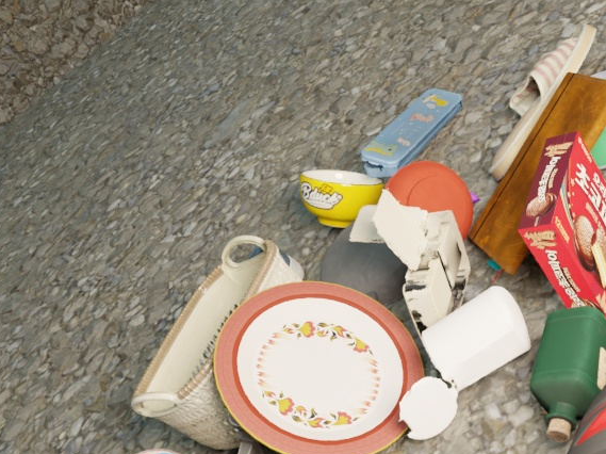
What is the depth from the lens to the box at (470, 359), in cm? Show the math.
Edge pixels: (399, 413), (516, 301)
Real size across the line of sight: about 16.8 cm
Size in the image = sqrt((516 - 399)^2 + (413 - 301)^2) = 162 px
Focal length: about 980 px
Depth = focal length * real size / size in the image = 980 * 16.8 / 162 = 101.6 cm
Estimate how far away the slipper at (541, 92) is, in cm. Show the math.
Edge pixels: (592, 26), (488, 171)
Real size across the line of sight: about 23.5 cm
Size in the image = sqrt((592 - 488)^2 + (171 - 26)^2) = 178 px
Depth = focal length * real size / size in the image = 980 * 23.5 / 178 = 129.4 cm
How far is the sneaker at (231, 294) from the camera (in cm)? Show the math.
Edge pixels: (294, 259), (180, 376)
Real size across the line of sight: about 22.0 cm
Size in the image = sqrt((294 - 180)^2 + (376 - 259)^2) = 163 px
Depth = focal length * real size / size in the image = 980 * 22.0 / 163 = 132.3 cm
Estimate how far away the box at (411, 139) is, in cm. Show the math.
Edge pixels: (366, 173), (453, 92)
Real size across the line of sight: about 17.1 cm
Size in the image = sqrt((453 - 366)^2 + (173 - 92)^2) = 119 px
Depth = focal length * real size / size in the image = 980 * 17.1 / 119 = 140.8 cm
